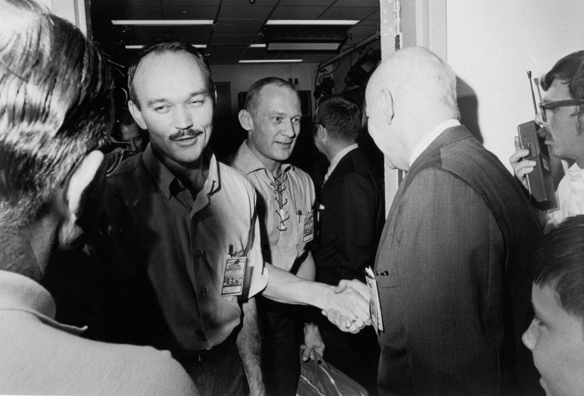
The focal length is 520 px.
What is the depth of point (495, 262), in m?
0.852
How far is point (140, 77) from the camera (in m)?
0.947
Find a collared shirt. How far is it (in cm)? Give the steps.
Pixel: (179, 252)
Edge pixels: (150, 147), (183, 351)
Apparent span = sqrt((183 - 150)^2 + (351 - 147)^2) = 207 px
True span: about 39.6 cm
Depth = focal length * true span / apparent span = 520 * 39.6 / 207 = 99.5 cm
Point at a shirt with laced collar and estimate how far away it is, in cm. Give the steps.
Pixel: (279, 205)
Edge pixels: (246, 141), (292, 268)
Apparent span = sqrt((292 - 246)^2 + (268 - 141)^2) = 135 px
True span: about 33.0 cm
Depth = focal length * true span / apparent span = 520 * 33.0 / 135 = 127.1 cm
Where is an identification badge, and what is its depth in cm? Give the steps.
Pixel: (374, 301)
Edge pixels: (369, 267), (378, 330)
Apparent span = sqrt((378 - 369)^2 + (330 - 267)^2) = 64 px
True span: about 11.8 cm
Depth = focal length * true span / apparent span = 520 * 11.8 / 64 = 95.9 cm
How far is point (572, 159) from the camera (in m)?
1.076
